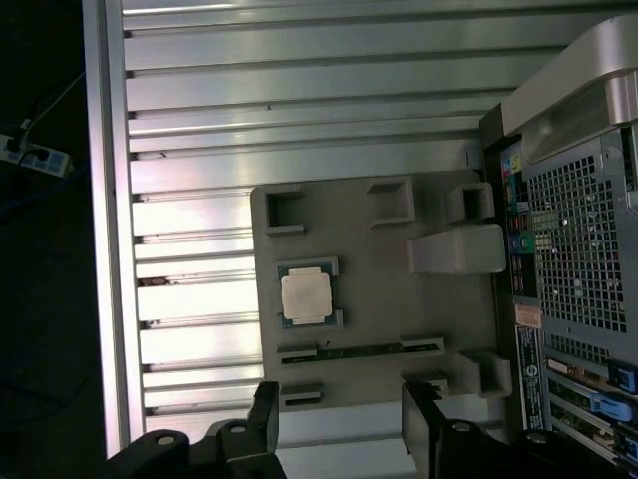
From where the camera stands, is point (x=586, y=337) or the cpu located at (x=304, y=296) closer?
Point (x=586, y=337)

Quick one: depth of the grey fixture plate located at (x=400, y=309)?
36.0 cm

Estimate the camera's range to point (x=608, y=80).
22.0 cm

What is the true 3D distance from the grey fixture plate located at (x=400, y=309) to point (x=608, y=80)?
22.5 cm

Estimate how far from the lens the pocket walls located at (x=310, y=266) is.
34.9 cm

